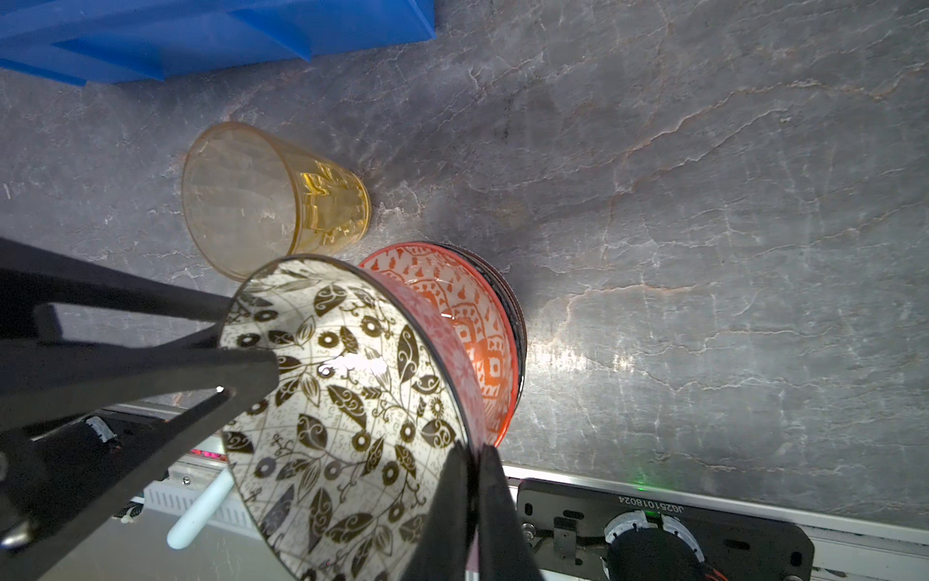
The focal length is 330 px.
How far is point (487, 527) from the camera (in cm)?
6.4
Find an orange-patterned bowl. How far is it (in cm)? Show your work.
Position in the image: (421, 265)
Edge pixels: (401, 243), (517, 399)
Apparent size = sqrt((517 - 401)^2 + (399 - 243)^2) = 194 px
Actual size: about 9.5 cm
Distance from the camera = focal length * actual size / apparent size = 330 * 9.5 / 194 = 16.2 cm
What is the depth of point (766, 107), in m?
0.191
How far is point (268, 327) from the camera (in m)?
0.135
